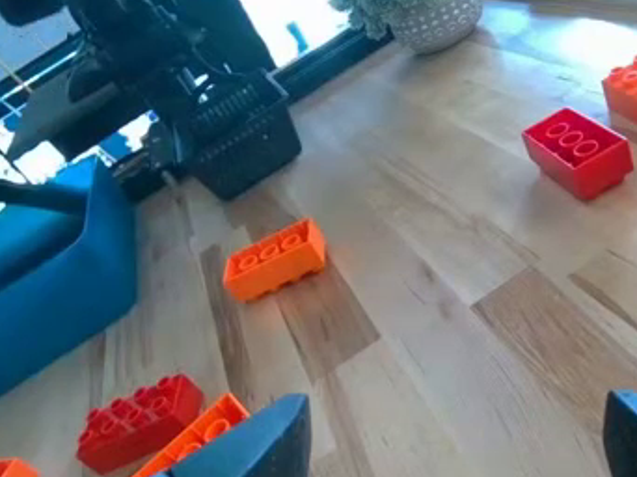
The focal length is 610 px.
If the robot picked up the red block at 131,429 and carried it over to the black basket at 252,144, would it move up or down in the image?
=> up
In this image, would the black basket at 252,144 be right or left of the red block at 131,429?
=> right
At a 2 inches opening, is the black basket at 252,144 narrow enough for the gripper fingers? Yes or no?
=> no
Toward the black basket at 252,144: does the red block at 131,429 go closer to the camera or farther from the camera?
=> farther
